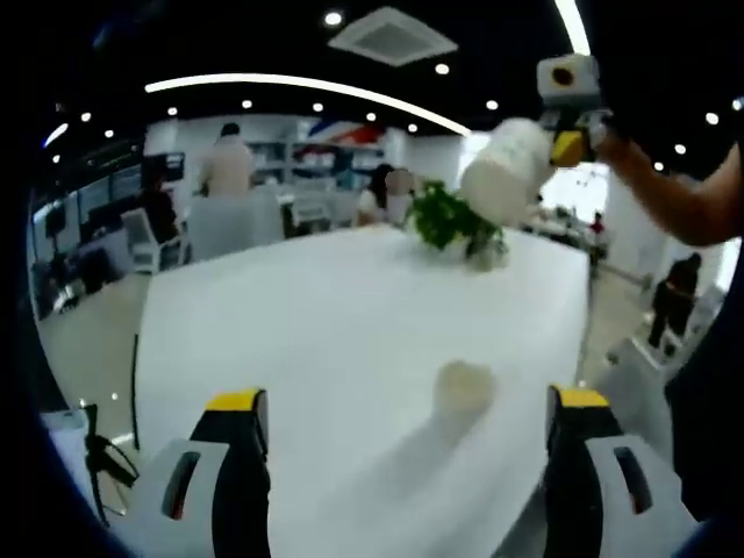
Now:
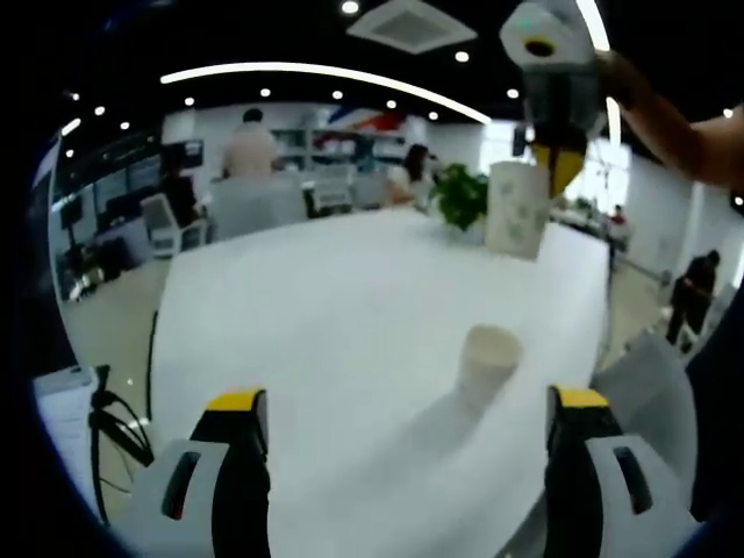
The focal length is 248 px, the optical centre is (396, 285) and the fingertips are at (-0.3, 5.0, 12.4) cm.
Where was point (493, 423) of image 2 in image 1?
[471, 452]
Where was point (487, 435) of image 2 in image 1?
[466, 463]
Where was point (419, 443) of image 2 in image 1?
[400, 470]
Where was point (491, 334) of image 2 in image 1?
[465, 368]
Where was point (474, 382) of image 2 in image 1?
[450, 414]
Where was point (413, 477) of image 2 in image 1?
[396, 499]
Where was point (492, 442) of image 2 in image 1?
[470, 467]
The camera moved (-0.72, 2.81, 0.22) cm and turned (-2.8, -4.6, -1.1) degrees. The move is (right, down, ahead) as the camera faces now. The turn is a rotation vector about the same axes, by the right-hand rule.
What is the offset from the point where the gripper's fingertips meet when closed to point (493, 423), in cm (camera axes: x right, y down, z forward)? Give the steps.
In image 1: (471, 452)
Lens distortion: too large to triangulate
Depth by eye ≈ 27.6 cm
Right of the camera ≈ 12.9 cm
Down from the camera ≈ 18.5 cm
Offset = (right, down, depth) − fingertips = (12.9, 18.5, 27.6) − (-0.3, 5.0, 12.4) = (13.2, 13.5, 15.2) cm
Is that point where the fingertips would close? no
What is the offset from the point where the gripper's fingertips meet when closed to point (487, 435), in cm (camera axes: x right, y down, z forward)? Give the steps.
In image 1: (466, 463)
Lens distortion: too large to triangulate
Depth by eye ≈ 26.1 cm
Right of the camera ≈ 11.7 cm
Down from the camera ≈ 19.2 cm
Offset = (right, down, depth) − fingertips = (11.7, 19.2, 26.1) − (-0.3, 5.0, 12.4) = (12.0, 14.2, 13.7) cm
Is that point where the fingertips would close? no
